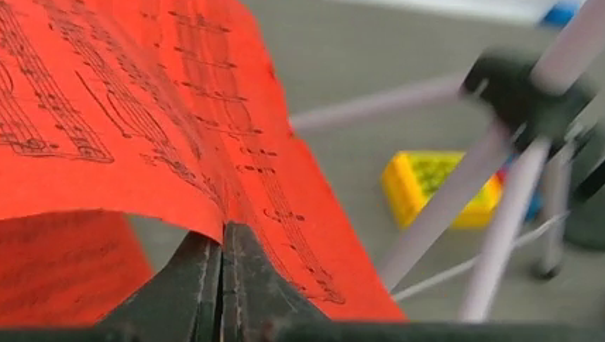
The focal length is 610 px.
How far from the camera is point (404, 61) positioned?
74.5cm

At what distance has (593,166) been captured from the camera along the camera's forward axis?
68.2cm

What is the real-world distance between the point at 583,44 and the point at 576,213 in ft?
1.295

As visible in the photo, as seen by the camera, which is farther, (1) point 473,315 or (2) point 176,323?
(1) point 473,315

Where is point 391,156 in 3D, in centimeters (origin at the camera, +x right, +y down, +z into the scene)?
(8.7, -1.5, 63.2)

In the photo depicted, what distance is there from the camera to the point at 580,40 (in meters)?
0.284

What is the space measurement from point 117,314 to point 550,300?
1.824ft

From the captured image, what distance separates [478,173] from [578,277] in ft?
1.051

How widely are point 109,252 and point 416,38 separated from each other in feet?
1.622

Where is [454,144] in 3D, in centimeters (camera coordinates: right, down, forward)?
(16.0, -2.9, 67.4)

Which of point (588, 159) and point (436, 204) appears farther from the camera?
point (588, 159)

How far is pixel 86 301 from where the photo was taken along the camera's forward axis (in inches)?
16.89

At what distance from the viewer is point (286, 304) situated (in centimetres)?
9.4

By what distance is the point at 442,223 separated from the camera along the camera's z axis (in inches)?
15.19

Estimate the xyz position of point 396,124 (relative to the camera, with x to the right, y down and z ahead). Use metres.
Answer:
(0.098, -0.050, 0.668)

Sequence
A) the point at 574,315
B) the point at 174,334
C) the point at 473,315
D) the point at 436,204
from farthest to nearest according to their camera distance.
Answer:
the point at 574,315 > the point at 436,204 > the point at 473,315 > the point at 174,334

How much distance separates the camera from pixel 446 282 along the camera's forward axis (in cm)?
55.3

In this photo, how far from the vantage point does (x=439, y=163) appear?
1.967 feet

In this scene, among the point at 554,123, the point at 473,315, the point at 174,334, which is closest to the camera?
the point at 174,334

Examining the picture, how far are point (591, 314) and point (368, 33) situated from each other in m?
0.392

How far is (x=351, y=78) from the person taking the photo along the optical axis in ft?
2.280

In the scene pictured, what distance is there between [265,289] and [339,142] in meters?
0.526
